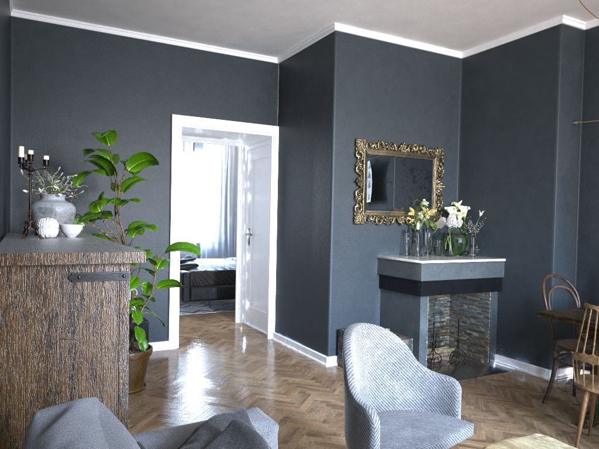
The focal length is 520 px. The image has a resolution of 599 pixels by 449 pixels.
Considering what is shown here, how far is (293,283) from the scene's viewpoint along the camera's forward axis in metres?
5.20

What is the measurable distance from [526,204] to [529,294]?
2.57 feet

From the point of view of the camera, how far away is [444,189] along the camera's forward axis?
204 inches

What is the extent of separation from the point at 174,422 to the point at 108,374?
1668 mm

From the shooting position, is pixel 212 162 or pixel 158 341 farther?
pixel 212 162

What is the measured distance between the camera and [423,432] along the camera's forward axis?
7.10 feet

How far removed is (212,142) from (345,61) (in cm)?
220

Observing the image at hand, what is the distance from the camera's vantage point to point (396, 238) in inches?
194

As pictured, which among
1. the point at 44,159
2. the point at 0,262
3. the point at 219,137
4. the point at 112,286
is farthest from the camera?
the point at 219,137

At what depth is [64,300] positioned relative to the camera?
1680mm

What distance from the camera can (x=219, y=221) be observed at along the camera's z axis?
32.9ft

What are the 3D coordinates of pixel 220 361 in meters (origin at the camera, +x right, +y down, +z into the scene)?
(-0.71, 1.16, 4.65)

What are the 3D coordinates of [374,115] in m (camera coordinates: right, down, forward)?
(0.68, -1.08, 4.75)

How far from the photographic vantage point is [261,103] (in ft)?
17.9

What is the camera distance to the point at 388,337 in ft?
8.03

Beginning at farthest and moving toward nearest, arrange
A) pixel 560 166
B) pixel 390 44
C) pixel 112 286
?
pixel 390 44 > pixel 560 166 > pixel 112 286

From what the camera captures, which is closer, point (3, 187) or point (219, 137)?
point (3, 187)

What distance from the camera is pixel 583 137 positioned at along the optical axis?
441 cm

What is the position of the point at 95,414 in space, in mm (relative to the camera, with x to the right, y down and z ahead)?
(-532, 473, 1351)

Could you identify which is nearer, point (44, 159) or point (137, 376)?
point (44, 159)

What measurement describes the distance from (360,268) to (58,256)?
11.1 feet

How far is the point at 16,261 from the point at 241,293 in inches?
191

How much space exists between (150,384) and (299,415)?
1.27m
